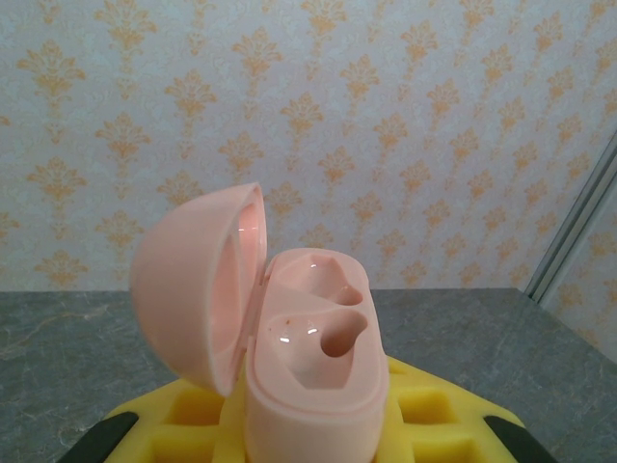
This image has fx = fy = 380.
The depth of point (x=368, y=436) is 5.1 centimeters.
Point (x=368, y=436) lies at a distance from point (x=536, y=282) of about 94.4 centimeters.
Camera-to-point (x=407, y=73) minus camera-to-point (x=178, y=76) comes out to 8.6 centimeters.
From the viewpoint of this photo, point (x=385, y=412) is 6.1 centimeters away.
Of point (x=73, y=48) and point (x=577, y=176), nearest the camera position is point (x=73, y=48).
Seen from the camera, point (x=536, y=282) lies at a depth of 84.0 centimeters.
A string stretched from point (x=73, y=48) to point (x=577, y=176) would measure 85.3 centimeters.
